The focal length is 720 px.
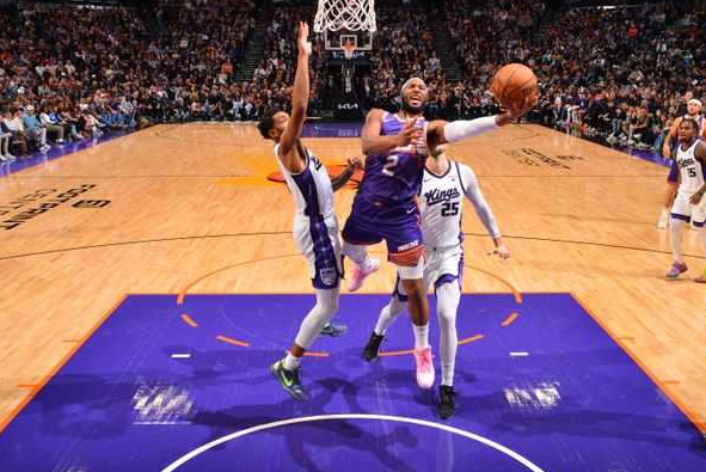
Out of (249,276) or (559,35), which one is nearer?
(249,276)

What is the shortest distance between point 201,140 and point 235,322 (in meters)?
14.8

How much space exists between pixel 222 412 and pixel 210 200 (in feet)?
25.4

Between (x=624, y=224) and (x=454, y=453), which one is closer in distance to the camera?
(x=454, y=453)

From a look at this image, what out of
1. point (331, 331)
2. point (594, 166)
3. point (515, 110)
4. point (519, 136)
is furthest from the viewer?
point (519, 136)

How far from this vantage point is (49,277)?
7742 mm

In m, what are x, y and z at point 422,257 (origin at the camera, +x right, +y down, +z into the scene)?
(0.45, 0.14, 4.71)

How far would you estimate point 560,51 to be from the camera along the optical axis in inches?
1159

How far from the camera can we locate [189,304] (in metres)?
6.86

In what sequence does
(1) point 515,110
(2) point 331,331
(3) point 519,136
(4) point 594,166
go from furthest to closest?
(3) point 519,136, (4) point 594,166, (2) point 331,331, (1) point 515,110

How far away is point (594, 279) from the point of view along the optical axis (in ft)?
25.2

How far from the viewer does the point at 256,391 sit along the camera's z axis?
5.05 metres

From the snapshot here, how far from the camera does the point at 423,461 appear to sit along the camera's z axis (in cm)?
415

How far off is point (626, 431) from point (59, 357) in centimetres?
414

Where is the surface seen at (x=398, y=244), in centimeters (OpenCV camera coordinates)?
(29, 5, 463)

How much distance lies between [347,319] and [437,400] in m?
1.70

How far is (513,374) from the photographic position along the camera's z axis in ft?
17.4

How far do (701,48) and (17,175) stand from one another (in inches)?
887

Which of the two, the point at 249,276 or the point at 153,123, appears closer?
the point at 249,276

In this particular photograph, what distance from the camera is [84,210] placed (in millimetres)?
11141

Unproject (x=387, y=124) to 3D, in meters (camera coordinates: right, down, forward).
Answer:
(0.21, -0.69, 4.40)

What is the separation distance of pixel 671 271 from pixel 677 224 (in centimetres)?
52

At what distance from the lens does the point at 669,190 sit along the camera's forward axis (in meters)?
8.96
